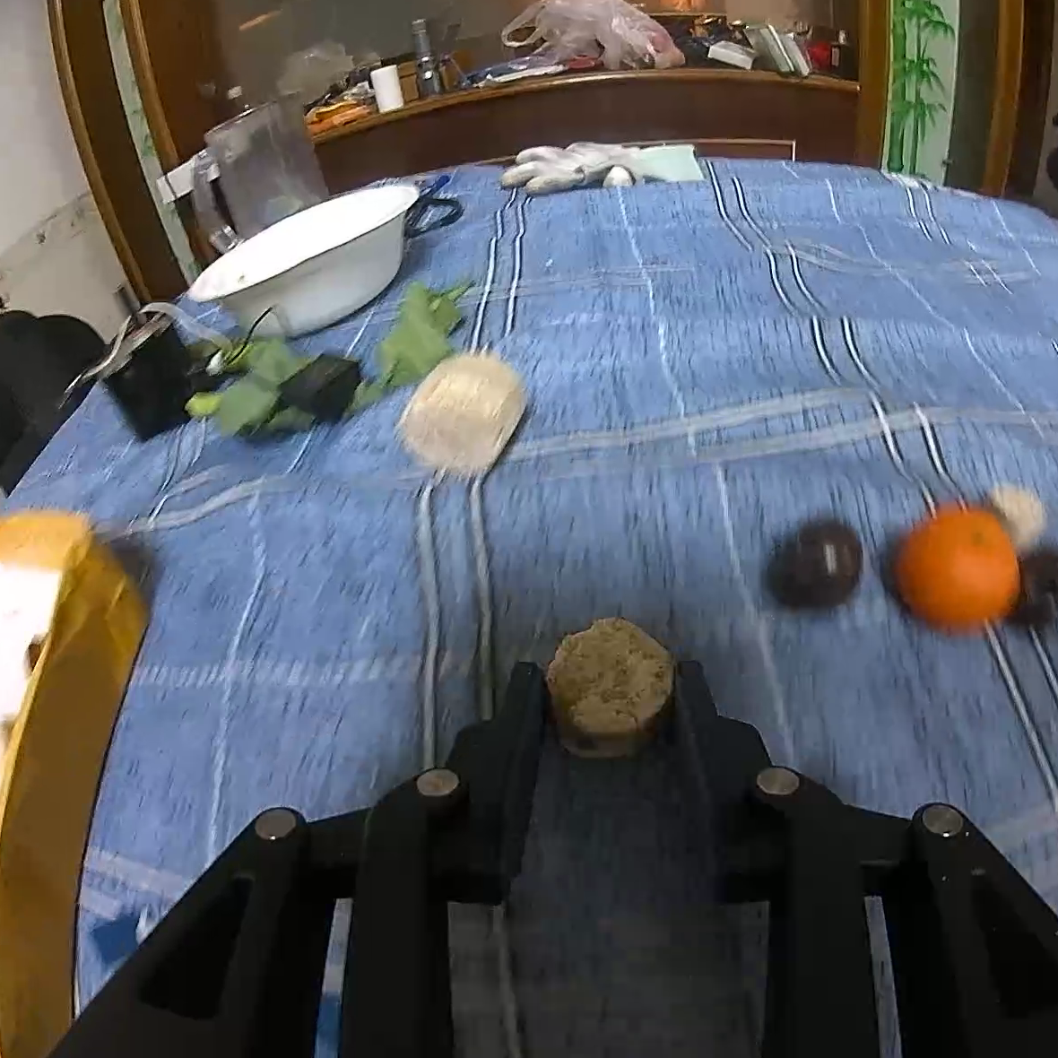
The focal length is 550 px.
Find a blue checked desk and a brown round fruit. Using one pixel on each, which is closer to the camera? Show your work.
Blue checked desk: pixel (793, 359), depth ~ 21.0 cm
Brown round fruit: pixel (611, 693), depth ~ 11.2 cm
Depths: 11.2 < 21.0
Closer to the camera: brown round fruit
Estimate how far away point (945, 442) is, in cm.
17.5
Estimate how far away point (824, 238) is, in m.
0.295
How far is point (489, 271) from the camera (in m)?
0.290
